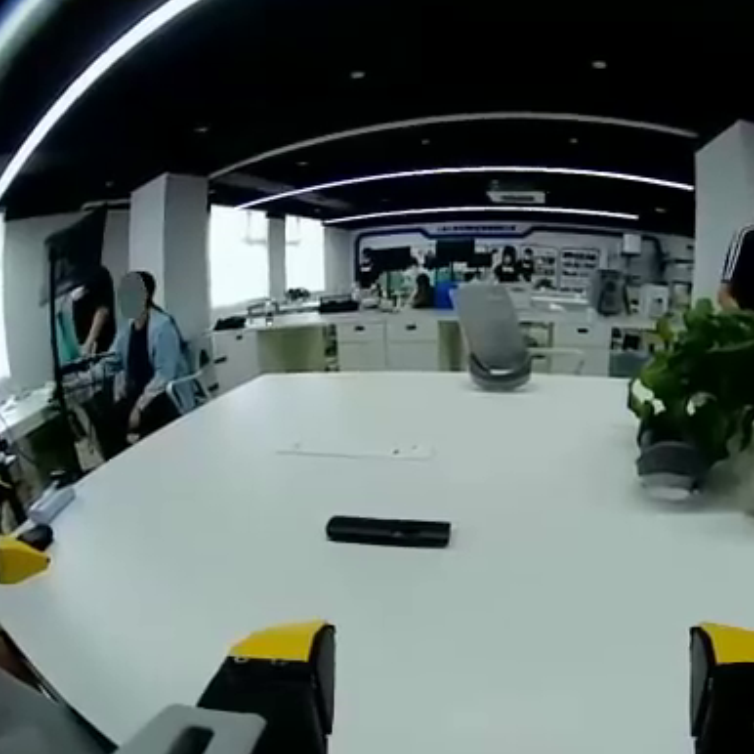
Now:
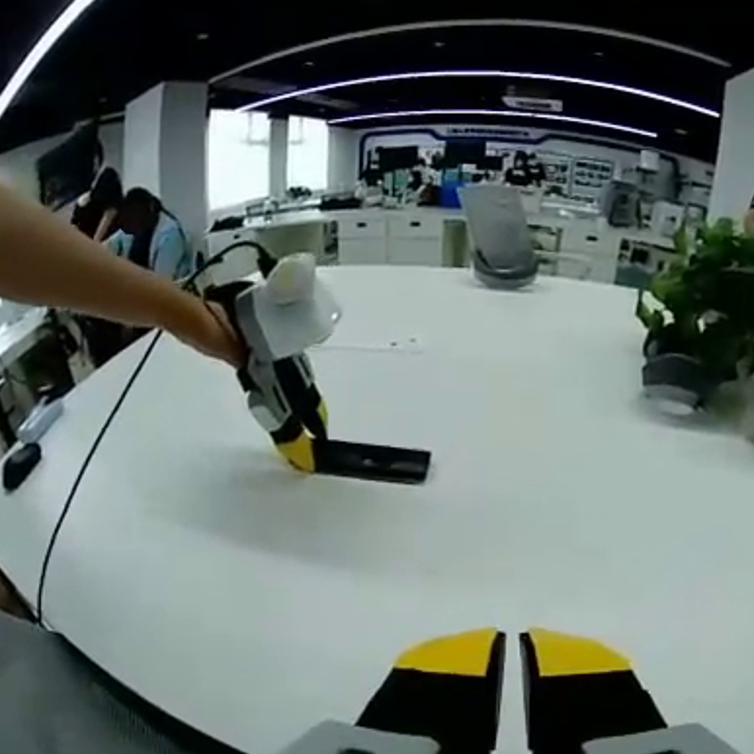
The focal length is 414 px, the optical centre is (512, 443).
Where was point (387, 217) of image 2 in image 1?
[384, 320]
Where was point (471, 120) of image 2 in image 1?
[459, 217]
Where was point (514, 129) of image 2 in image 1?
[501, 224]
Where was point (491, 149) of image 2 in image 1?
[480, 246]
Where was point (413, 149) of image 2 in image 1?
[405, 249]
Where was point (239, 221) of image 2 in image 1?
[241, 321]
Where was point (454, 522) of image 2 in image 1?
[463, 620]
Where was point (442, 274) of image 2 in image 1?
[440, 378]
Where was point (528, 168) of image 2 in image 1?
[517, 264]
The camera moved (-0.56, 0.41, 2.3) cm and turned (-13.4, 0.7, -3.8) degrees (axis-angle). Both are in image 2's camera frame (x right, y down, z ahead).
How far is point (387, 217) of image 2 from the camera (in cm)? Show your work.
Same point in image 1: (384, 320)
Lens distortion: too large to triangulate
Depth by eye ≈ 243.2 cm
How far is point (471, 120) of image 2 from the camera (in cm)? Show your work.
Same point in image 1: (459, 217)
Lens distortion: too large to triangulate
Depth by eye ≈ 439.3 cm
